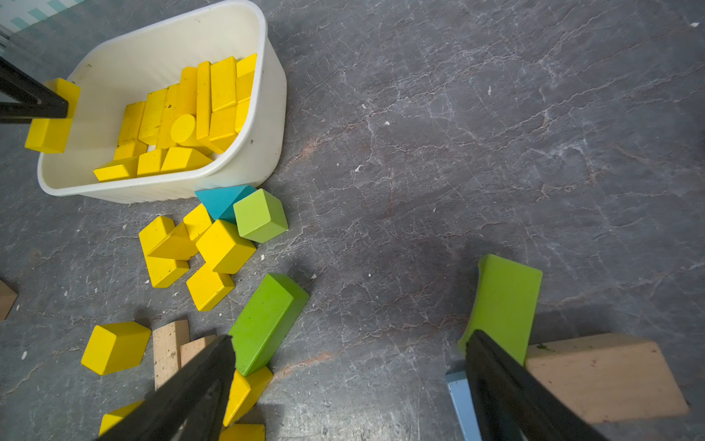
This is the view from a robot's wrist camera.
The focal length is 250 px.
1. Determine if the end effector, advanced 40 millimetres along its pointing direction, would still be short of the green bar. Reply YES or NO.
YES
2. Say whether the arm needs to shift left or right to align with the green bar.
left
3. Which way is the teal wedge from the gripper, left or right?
left
